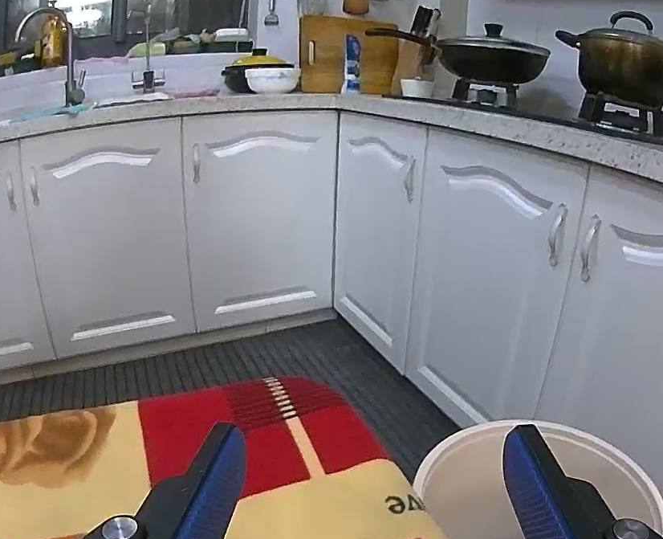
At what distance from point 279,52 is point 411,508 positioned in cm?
182.4

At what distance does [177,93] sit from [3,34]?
31.73 inches

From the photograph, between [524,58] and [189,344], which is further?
[189,344]

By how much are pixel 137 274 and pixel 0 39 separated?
1.144 m

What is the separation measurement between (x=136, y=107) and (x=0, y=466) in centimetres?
105.7

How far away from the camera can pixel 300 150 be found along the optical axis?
1.444 m

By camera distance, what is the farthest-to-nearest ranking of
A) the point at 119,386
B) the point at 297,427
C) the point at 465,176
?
the point at 119,386 → the point at 465,176 → the point at 297,427

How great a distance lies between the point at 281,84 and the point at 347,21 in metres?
0.369

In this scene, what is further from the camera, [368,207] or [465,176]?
[368,207]

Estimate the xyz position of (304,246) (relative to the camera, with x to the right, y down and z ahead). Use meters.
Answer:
(-0.085, -0.074, 1.563)

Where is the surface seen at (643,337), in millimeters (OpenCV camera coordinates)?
(462, 94, 624)

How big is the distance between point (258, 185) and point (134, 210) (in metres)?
0.366

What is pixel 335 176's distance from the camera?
1.517 m

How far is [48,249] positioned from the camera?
3.996ft

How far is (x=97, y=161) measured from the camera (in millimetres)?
1202

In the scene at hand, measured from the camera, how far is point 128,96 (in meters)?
1.557

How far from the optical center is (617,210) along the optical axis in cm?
64.5

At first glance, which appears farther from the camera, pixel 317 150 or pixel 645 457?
pixel 317 150

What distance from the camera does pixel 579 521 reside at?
0.071 meters

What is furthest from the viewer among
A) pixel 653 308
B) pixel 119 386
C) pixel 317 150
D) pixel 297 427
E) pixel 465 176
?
pixel 317 150

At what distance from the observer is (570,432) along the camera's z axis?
49.4cm

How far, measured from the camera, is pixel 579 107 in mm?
1259

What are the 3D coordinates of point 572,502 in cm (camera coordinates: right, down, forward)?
(4.5, 4.3, 7.7)
